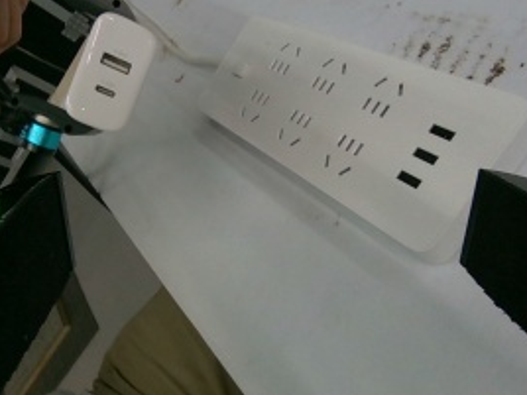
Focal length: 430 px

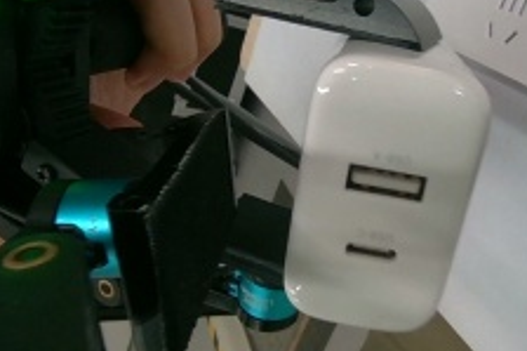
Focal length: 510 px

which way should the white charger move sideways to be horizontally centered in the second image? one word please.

Left

